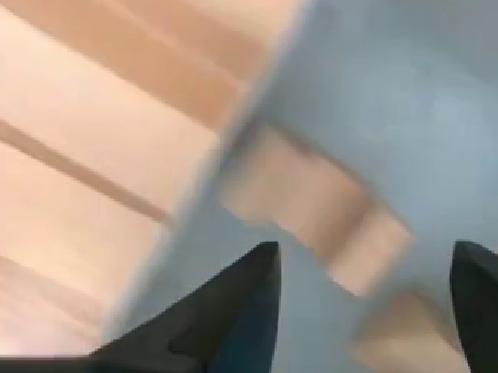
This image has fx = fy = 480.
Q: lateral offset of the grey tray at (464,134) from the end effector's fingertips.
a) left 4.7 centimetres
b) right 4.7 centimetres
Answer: b
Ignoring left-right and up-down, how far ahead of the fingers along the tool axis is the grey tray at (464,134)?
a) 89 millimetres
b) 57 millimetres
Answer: a
